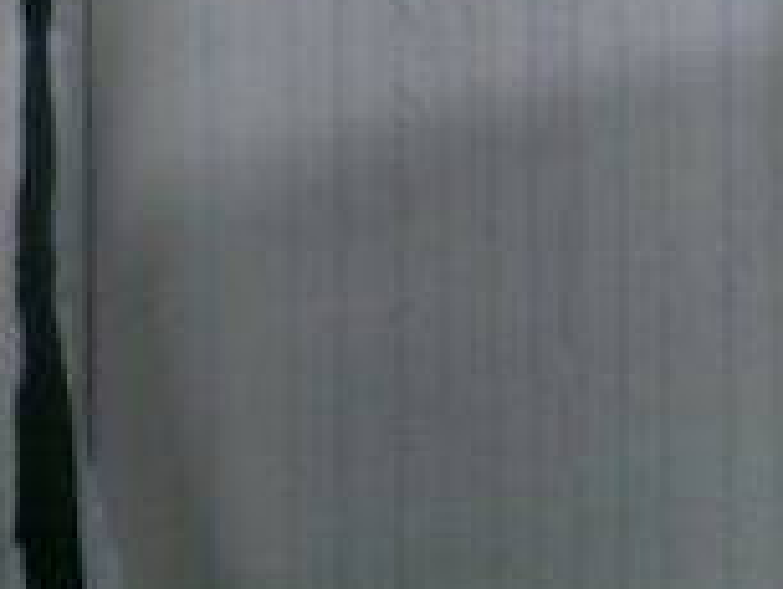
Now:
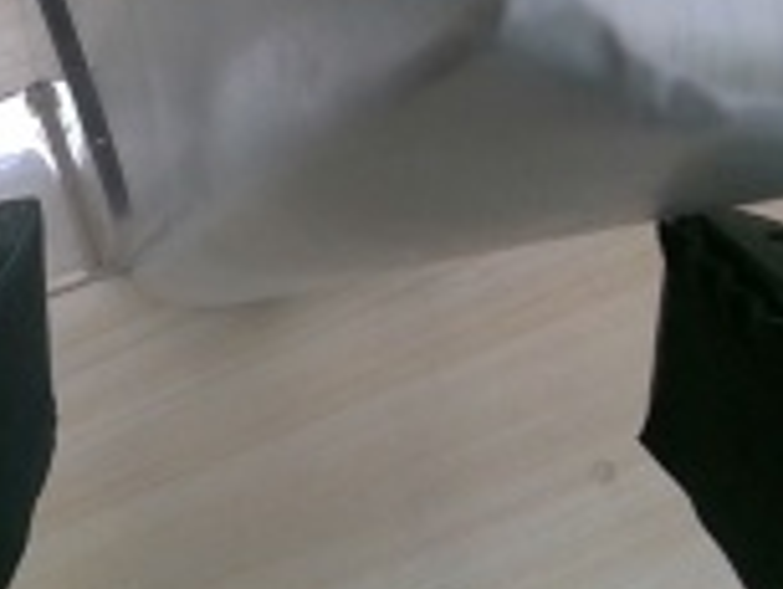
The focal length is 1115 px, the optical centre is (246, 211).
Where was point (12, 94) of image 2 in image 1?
hidden
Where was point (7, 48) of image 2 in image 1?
hidden
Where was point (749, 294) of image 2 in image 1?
on the gripper
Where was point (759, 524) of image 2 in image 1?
on the gripper
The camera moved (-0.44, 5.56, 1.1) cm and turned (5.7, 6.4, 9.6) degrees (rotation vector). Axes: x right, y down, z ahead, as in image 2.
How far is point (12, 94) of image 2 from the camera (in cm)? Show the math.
In image 1: hidden, so can't triangulate
Depth by eye ≈ 25.4 cm
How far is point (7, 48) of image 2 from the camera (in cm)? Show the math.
In image 1: hidden, so can't triangulate
Depth by eye ≈ 25.5 cm
